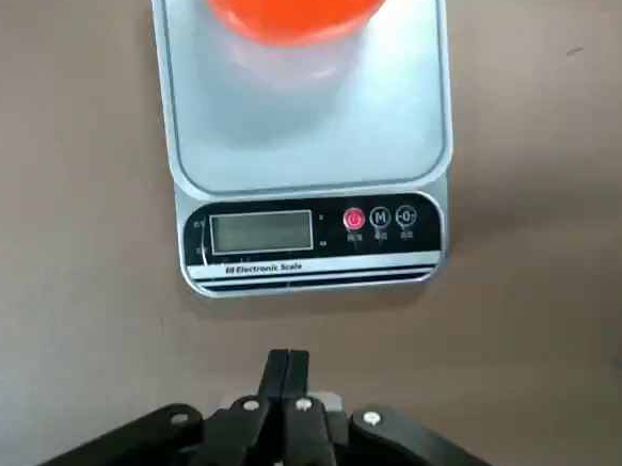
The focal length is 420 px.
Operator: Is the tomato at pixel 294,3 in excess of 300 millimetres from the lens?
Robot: Nope.
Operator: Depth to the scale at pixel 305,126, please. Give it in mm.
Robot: Around 209 millimetres.
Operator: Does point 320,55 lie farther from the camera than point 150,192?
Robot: Nope.
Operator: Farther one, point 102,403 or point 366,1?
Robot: Point 102,403.
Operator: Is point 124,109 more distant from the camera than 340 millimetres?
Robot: Nope.
